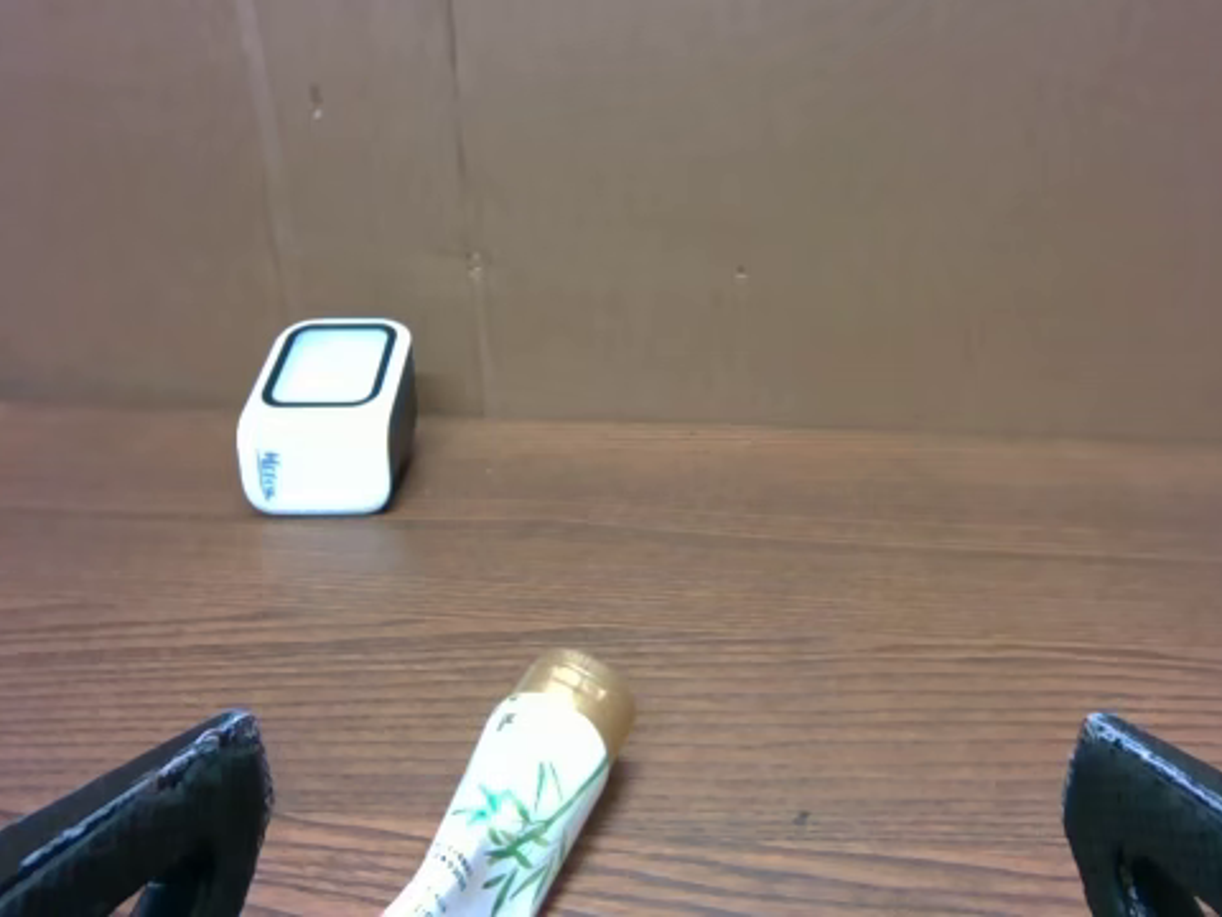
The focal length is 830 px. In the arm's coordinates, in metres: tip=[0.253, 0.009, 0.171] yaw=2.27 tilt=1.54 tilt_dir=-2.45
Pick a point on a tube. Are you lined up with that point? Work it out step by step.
Tube: at (510, 796)
Spot straight below the gripper: below the image
Offset right in the image ≈ -0.046 m
Offset up in the image ≈ 0.115 m
Image right, in the arm's axes = (cos(yaw), sin(yaw)) = (cos(2.27), sin(2.27)) = (-0.644, 0.765)
Image up, in the arm's axes = (-sin(yaw), cos(yaw)) = (-0.765, -0.644)
Move = offset right × image right + offset up × image up = -0.046 × (-0.644, 0.765) + 0.115 × (-0.765, -0.644) = (-0.058, -0.109) m
Goal = tip + move = (0.253, 0.009) + (-0.058, -0.109) = (0.195, -0.100) m
Length of the move = √((-0.058)² + (-0.109)²) = 0.123 m
Lined up (within 0.02 m)? 0.123 ≥ 0.02, so no
